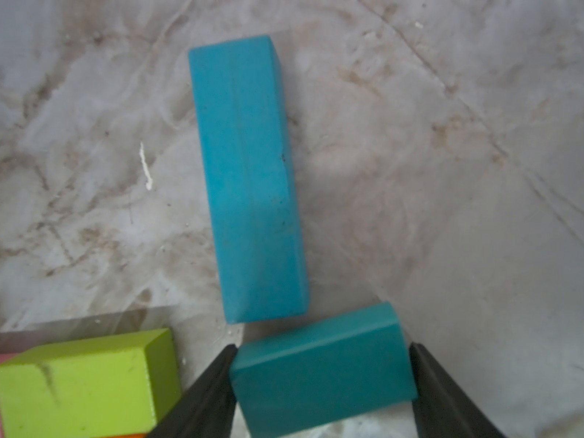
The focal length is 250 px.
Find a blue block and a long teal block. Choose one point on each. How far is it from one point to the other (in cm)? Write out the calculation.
Blue block: pixel (236, 78), depth ≈ 8.2 cm
Long teal block: pixel (329, 371), depth ≈ 8.2 cm
Gap in the image plane ≈ 9.7 cm
Depth gap = 8.2 - 8.2 = 0.0 cm
Distance = √(gap in the image plane² + depth gap²) = √(9.7² + 0.0²) = 9.7 cm
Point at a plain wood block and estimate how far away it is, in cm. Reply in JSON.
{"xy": [100, 387], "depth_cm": 8.8}
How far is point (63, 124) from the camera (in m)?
0.10
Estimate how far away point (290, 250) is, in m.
0.08
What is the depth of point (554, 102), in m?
0.09
